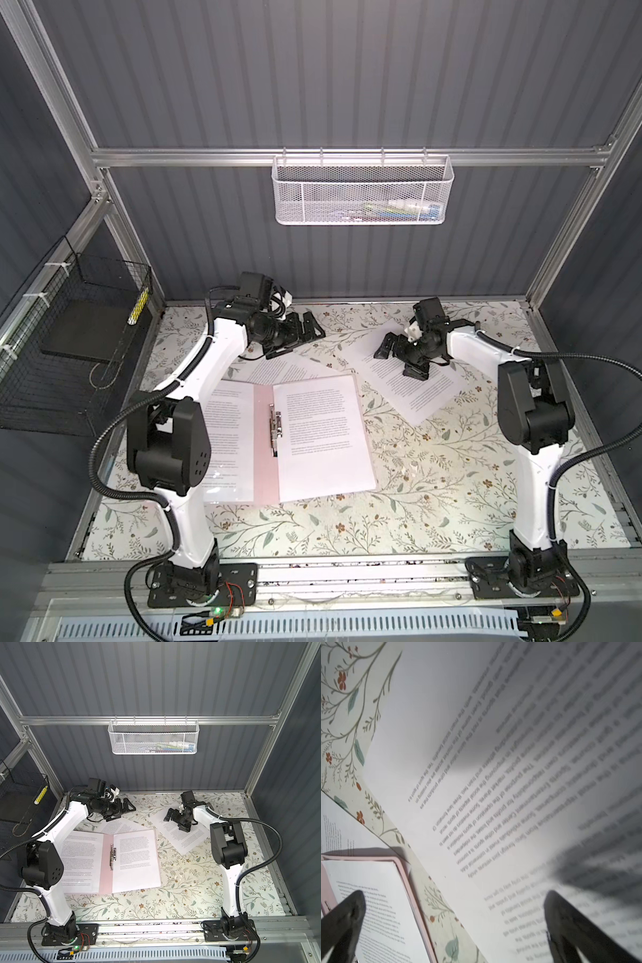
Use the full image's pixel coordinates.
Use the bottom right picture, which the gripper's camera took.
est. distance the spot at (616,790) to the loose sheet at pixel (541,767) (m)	0.03
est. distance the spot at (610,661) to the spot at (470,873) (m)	0.13
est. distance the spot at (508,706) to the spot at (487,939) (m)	0.16
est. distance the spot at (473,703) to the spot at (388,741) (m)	0.08
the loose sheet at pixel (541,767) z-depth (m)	0.10
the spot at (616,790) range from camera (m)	0.09
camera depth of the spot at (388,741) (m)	0.14
